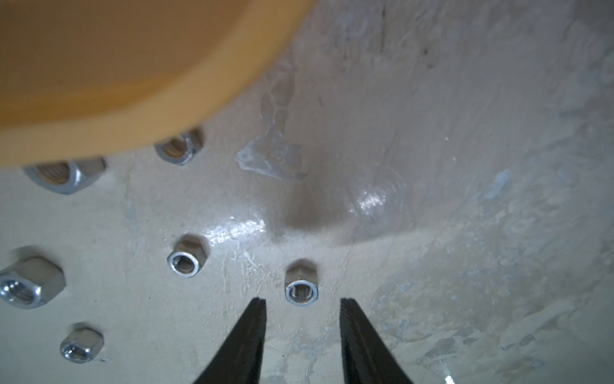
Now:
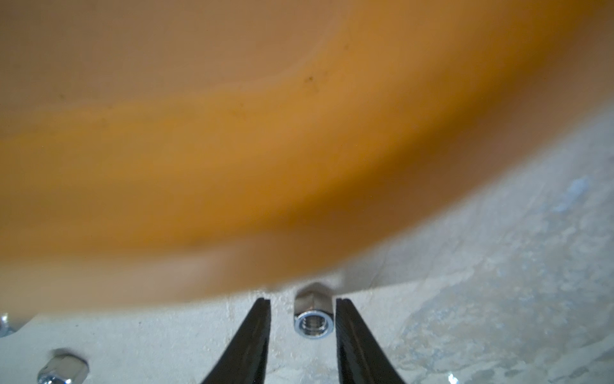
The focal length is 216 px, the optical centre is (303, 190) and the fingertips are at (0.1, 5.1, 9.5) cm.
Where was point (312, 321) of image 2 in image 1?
[300, 291]
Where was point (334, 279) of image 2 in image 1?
[316, 255]
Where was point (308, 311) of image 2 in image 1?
[296, 280]
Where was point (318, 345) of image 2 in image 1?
[303, 316]
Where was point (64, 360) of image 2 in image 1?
[83, 333]
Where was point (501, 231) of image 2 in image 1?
[446, 215]
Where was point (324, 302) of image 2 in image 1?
[311, 276]
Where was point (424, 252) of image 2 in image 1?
[385, 233]
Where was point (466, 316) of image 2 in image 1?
[425, 289]
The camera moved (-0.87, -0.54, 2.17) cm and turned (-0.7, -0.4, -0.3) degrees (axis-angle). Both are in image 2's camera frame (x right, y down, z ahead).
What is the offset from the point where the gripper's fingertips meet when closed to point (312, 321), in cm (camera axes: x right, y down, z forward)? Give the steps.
In image 1: (300, 291)
Lens distortion: small
Corrected for the turn = (300, 291) rotated by (0.7, 0.4, 0.3) degrees = (301, 288)
Parallax in y = 288 - 321 = -33 px
Pixels from centre = 288 - 190 = 98 px
Depth = (focal length * move down - pixels from centre * move ahead) / parallax = (216 * (-0.54) - 98 * 2.17) / (-33) = (-116.64 - 212.66) / (-33) = -329.3 / (-33) = 10.0 cm
Right of the camera: about 0.4 cm
Down from the camera: about 5.7 cm
From the fingertips = (right, down, depth) - fingertips = (0.4, 5.7, 10.0) - (0.1, 5.1, 9.5) = (0.3, 0.6, 0.5) cm
Between the fingers? yes
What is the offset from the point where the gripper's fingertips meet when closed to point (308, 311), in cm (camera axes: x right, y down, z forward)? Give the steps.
In image 1: (296, 280)
Lens distortion: small
Corrected for the turn = (296, 280) rotated by (0.7, 0.4, 0.3) degrees = (297, 277)
Parallax in y = 277 - 311 = -34 px
Pixels from centre = 277 - 190 = 87 px
Depth = (focal length * move down - pixels from centre * move ahead) / parallax = (216 * (-0.54) - 87 * 2.17) / (-34) = (-116.64 - 188.79) / (-34) = -305.43 / (-34) = 9.0 cm
Right of the camera: about 0.2 cm
Down from the camera: about 4.7 cm
From the fingertips = (right, down, depth) - fingertips = (0.2, 4.7, 9.0) - (0.1, 5.1, 9.5) = (0.1, -0.4, -0.5) cm
Between the fingers? yes
